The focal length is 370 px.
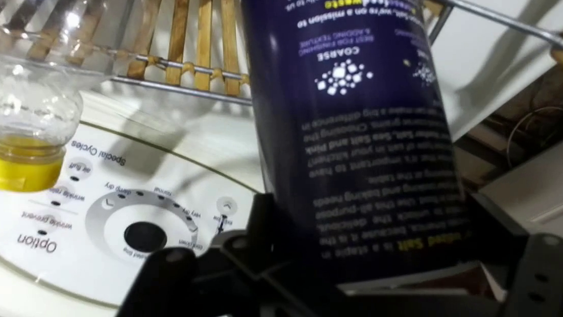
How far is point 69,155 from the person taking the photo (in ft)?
0.981

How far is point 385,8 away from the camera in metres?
0.133

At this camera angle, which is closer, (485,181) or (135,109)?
(135,109)

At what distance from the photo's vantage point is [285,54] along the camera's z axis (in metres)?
0.136

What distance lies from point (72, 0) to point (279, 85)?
11.0 cm

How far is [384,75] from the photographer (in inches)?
4.97

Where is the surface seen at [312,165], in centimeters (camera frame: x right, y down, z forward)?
(1.0, 0.2, 12.4)

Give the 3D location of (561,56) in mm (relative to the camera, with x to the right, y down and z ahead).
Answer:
(127, -46, 164)

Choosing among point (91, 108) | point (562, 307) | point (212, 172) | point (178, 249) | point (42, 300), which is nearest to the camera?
point (562, 307)

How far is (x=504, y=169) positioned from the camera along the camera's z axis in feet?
5.150

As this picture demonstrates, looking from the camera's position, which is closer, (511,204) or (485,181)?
(511,204)

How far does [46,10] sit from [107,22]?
0.080 feet

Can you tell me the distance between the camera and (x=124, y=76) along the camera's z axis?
0.204 metres

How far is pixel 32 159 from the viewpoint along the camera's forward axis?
183mm

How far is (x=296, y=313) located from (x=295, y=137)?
6.1 centimetres

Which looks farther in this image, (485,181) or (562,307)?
(485,181)

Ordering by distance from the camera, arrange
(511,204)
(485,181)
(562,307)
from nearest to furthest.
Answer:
1. (562,307)
2. (511,204)
3. (485,181)

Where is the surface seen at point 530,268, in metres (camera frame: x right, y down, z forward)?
(0.064, 0.028, 0.093)

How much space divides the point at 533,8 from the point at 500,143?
1434 mm

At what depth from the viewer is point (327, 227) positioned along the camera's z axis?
118 millimetres

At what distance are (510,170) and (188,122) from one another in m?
1.580

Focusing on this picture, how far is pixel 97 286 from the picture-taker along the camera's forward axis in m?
0.297

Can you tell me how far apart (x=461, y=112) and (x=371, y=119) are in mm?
267
